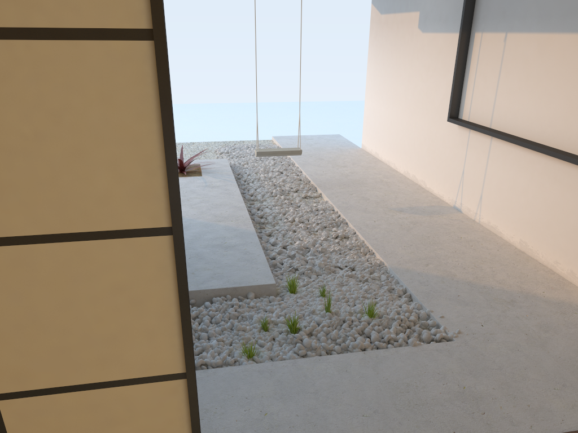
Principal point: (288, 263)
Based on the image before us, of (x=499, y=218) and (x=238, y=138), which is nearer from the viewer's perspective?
(x=499, y=218)

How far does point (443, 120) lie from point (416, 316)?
101 inches

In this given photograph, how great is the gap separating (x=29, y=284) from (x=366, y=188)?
15.3 feet

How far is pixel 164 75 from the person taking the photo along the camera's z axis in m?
0.62

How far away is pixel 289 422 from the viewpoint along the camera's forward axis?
2.06 meters

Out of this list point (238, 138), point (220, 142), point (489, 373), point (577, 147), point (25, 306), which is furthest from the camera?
point (238, 138)

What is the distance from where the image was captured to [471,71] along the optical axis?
414 cm

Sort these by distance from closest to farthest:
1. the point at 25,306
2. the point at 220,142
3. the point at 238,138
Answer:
1. the point at 25,306
2. the point at 220,142
3. the point at 238,138

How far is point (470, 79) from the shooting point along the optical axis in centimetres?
416

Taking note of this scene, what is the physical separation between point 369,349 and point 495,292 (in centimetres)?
107

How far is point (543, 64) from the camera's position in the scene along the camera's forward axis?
10.9 ft

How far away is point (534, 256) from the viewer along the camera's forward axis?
11.7 feet

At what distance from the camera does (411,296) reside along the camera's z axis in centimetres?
311

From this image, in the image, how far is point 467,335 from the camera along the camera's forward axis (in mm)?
2660

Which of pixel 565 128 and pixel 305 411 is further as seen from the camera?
pixel 565 128

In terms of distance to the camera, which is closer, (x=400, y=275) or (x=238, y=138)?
(x=400, y=275)

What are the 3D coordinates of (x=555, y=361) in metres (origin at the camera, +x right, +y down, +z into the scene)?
(1.31, 0.48, 2.46)

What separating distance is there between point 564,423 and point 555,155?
181cm

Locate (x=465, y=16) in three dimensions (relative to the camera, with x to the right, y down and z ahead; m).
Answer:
(1.43, -2.00, 4.04)

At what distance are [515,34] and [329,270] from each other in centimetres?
216

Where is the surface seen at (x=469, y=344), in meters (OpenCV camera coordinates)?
(0.94, 0.42, 2.59)

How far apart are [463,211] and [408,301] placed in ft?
5.71

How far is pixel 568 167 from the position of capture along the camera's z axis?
3.19 metres
